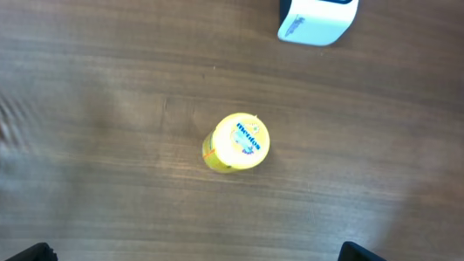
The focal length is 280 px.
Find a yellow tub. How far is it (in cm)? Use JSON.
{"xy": [235, 147], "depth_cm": 27.8}
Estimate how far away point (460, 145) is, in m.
0.432
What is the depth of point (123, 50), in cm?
36.9
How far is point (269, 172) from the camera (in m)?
0.378
